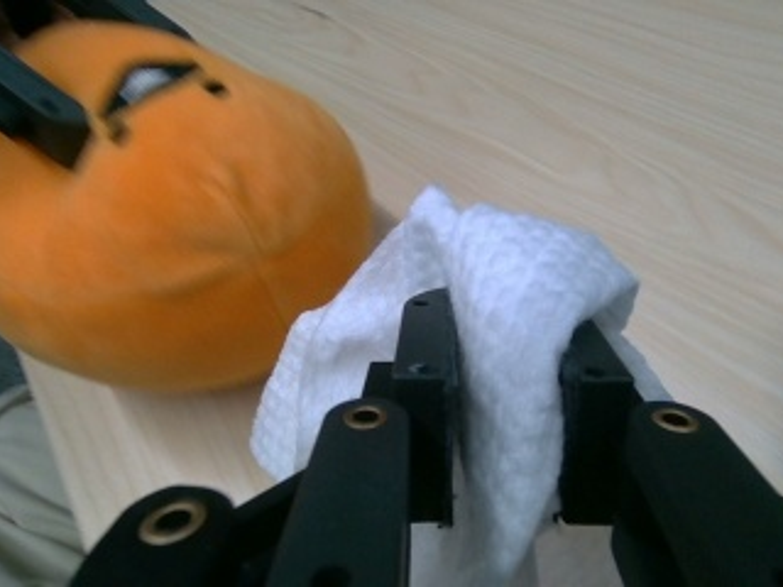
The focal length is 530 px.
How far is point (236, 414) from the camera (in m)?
0.18
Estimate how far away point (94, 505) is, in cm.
17.0
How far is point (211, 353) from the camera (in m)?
0.15
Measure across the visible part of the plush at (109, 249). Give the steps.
Real size ≈ 9.6 cm
Opposite edges: (25, 349), (255, 76)
Size in the image = √((255 - 25)² + (349 - 76)²) = 357 px
